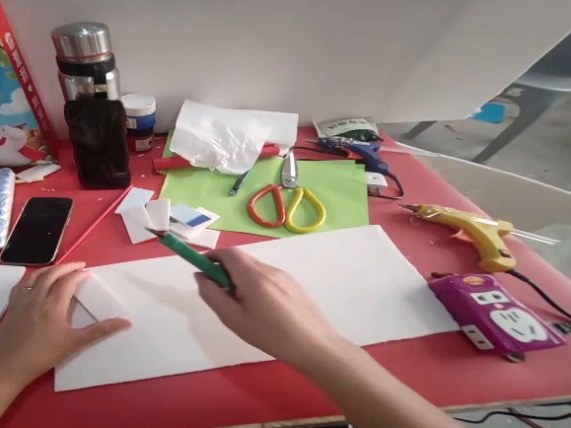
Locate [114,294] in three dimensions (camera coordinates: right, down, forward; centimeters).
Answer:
(-18.0, 12.2, 30.1)

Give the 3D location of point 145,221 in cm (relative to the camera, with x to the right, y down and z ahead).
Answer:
(-17.9, 1.1, 38.8)

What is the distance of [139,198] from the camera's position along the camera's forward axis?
1.395 feet

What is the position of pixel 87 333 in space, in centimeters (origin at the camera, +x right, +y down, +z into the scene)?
(-17.8, 15.4, 24.4)

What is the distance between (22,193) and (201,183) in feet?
0.94

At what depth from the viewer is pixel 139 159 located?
49.7 cm

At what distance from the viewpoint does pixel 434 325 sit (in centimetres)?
41.2

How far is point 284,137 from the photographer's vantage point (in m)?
0.57

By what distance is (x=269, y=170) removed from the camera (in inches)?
21.32

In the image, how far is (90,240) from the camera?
1.140 ft

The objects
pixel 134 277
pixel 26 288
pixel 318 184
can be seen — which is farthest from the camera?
pixel 318 184

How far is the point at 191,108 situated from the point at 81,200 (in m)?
0.27

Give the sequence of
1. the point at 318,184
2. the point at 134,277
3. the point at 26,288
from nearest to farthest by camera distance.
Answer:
the point at 26,288
the point at 134,277
the point at 318,184

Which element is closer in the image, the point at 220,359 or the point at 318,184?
the point at 220,359

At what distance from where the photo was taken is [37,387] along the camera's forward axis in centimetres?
20.8

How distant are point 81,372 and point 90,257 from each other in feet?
0.55

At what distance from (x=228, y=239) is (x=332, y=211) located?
0.17m

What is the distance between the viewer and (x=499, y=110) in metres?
1.95

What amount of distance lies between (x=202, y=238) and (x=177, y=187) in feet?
0.43

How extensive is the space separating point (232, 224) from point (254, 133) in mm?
218

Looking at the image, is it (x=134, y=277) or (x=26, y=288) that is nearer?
(x=26, y=288)

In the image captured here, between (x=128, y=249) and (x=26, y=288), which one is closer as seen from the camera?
(x=26, y=288)

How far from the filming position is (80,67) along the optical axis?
0.32m
